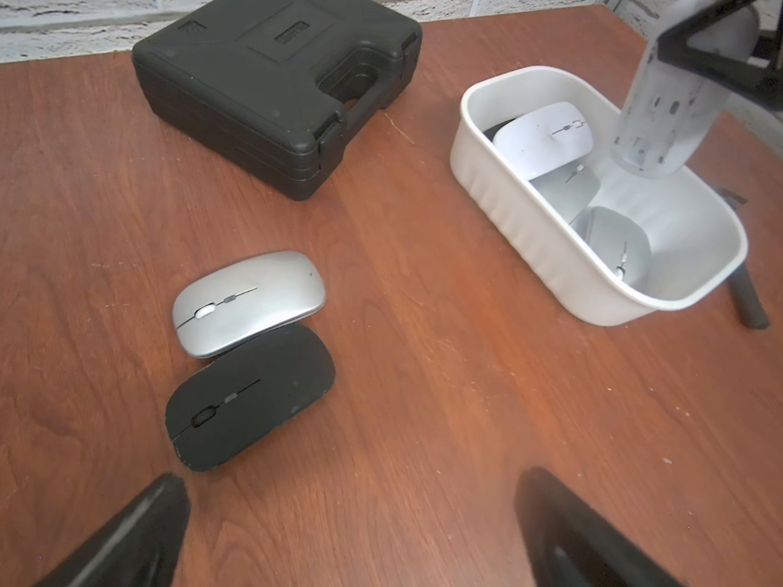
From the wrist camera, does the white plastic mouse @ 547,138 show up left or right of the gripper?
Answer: Right
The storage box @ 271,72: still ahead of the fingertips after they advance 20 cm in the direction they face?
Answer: Yep
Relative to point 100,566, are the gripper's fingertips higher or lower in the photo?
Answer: Higher
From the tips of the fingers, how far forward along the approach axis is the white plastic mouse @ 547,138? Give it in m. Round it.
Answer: 0.30 m
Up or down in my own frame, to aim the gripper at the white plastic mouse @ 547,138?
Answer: Up
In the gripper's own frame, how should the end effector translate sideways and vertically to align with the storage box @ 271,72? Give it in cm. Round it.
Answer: Left by 7 cm; up by 10 cm
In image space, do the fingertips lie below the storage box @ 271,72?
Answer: Yep
